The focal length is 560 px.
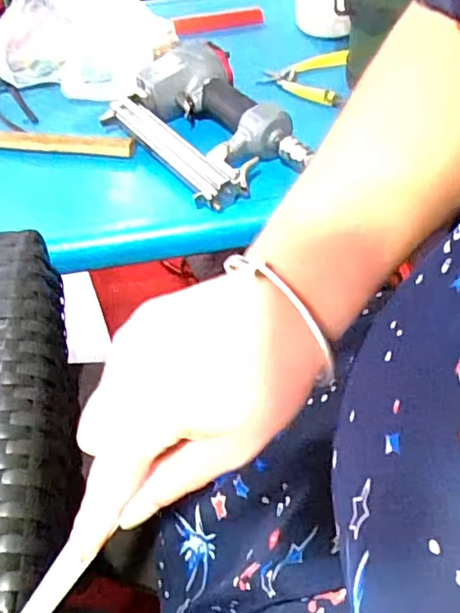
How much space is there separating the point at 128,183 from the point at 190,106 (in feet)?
0.38

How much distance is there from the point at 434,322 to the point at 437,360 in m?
0.02

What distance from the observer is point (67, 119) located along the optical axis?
72.5cm

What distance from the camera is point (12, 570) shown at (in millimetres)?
264

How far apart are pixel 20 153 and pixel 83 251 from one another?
192 mm

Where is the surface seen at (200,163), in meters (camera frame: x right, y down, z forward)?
(-0.030, -0.146, 0.576)

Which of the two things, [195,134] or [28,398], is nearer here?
[28,398]

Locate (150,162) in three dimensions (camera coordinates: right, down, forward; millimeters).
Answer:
(-88, -160, 627)

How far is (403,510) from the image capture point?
156 millimetres

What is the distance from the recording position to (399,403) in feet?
0.56

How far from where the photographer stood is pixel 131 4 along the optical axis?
0.78m

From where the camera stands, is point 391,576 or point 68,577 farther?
point 68,577

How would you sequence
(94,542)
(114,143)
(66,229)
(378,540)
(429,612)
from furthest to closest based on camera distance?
1. (66,229)
2. (114,143)
3. (94,542)
4. (378,540)
5. (429,612)

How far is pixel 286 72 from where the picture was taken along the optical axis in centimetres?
78.6

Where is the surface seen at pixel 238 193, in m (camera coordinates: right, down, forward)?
(0.009, -0.113, 0.559)

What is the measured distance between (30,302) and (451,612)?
1.030 feet

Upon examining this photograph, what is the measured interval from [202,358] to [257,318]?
3.1 cm

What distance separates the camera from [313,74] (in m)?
0.78

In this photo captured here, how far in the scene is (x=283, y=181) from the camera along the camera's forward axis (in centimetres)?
62.0

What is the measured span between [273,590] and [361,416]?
11.6 cm

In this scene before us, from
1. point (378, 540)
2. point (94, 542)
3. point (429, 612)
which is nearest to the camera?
point (429, 612)

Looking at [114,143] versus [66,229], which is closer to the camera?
[114,143]

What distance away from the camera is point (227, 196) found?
21.82 inches
